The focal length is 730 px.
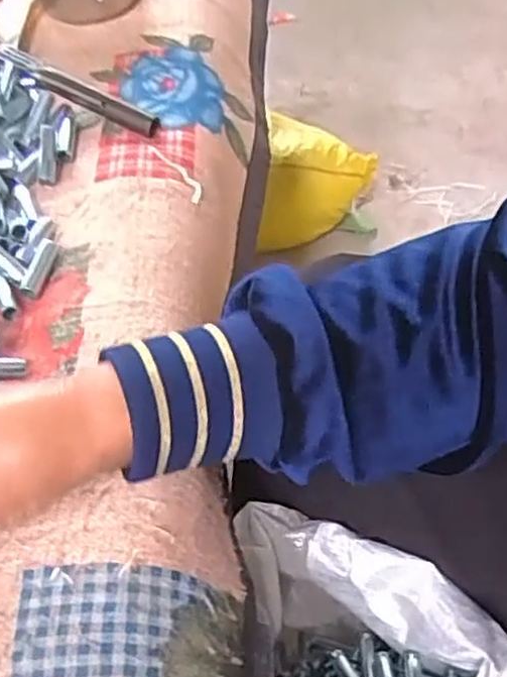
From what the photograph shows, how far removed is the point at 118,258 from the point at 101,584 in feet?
0.756

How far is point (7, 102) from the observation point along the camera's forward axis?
0.603m

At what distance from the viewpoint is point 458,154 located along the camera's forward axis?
4.903 feet

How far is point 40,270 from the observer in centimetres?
48.7

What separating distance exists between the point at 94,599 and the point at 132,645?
28 millimetres

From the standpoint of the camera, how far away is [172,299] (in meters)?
0.468

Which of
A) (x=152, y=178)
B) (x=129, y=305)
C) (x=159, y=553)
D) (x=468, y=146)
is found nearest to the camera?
(x=159, y=553)

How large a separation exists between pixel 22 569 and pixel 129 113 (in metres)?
0.374

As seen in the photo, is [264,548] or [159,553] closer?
[159,553]

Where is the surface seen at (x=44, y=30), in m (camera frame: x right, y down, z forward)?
(-0.183, -0.261, 0.721)

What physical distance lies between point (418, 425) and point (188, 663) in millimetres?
151

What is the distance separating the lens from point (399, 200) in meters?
1.437

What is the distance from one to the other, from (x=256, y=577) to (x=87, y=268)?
0.737 feet

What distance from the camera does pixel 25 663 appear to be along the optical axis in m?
0.302

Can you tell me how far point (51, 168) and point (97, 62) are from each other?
0.553 ft

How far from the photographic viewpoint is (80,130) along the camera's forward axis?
1.977ft

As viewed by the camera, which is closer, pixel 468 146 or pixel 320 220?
pixel 320 220

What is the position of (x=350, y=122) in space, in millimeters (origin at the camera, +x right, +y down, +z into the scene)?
(195, -415, 1582)

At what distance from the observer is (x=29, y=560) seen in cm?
33.7

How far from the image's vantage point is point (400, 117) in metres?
1.592

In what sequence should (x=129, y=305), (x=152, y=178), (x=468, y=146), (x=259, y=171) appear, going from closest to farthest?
(x=129, y=305)
(x=152, y=178)
(x=259, y=171)
(x=468, y=146)

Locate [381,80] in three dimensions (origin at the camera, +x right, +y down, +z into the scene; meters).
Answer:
(0.275, -0.532, 1.707)

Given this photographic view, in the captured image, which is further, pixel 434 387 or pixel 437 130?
pixel 437 130
